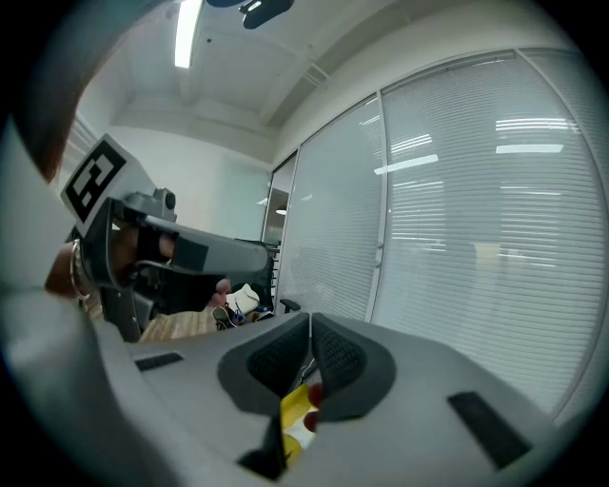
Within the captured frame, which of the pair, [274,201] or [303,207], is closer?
[303,207]

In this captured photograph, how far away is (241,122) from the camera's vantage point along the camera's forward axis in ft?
6.47

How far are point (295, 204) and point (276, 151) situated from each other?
147.3 centimetres

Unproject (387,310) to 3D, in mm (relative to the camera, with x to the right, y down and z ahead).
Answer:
(377, 326, 590)

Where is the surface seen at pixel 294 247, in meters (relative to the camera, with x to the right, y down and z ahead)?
(-0.128, 0.055, 1.334)

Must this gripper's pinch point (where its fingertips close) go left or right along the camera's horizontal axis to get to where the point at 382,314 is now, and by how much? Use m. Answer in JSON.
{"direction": "right", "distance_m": 0.367}

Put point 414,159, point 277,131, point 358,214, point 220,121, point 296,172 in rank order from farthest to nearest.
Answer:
point 277,131
point 220,121
point 296,172
point 358,214
point 414,159

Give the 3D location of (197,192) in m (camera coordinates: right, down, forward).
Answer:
(-1.624, -0.725, 1.735)

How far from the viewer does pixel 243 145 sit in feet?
6.66

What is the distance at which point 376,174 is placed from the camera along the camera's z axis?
2.412 ft

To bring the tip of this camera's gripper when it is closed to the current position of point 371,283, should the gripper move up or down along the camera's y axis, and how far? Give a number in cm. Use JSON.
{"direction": "down", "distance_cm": 16.3}

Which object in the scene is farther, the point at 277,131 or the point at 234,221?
the point at 277,131

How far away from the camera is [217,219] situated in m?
1.91

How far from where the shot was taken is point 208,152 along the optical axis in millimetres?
1758

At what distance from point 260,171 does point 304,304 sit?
2.19 meters

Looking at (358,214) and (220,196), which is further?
(220,196)

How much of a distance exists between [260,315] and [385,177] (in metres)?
1.25

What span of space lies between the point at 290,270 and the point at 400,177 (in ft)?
3.71

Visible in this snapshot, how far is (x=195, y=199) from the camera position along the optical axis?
1.73m

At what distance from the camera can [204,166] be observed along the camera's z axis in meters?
1.75

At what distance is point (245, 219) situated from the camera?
2.15 metres

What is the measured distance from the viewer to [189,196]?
1682 mm

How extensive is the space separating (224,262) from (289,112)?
3028mm

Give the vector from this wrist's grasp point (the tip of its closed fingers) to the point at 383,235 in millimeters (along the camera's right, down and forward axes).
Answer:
(380, -85, 550)

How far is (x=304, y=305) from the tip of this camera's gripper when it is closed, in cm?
109.2

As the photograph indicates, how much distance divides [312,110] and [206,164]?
1.71 metres

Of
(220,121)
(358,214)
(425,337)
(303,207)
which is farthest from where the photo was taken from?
(220,121)
